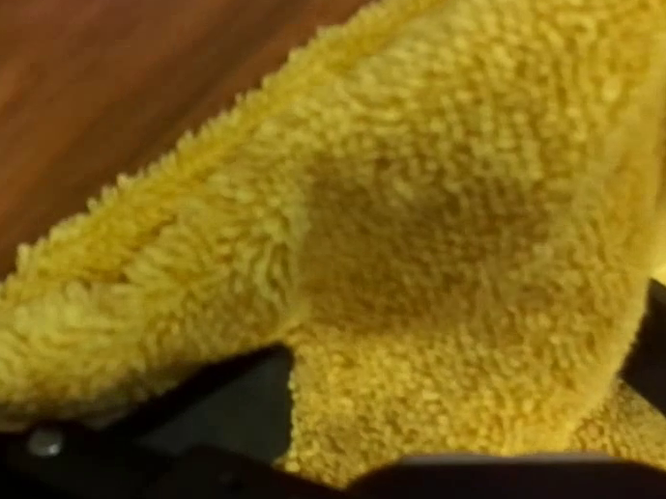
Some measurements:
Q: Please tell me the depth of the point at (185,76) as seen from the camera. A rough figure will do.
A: 12 cm
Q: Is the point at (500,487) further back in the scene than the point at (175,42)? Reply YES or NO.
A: NO
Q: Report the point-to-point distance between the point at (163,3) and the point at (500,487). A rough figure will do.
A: 9 cm
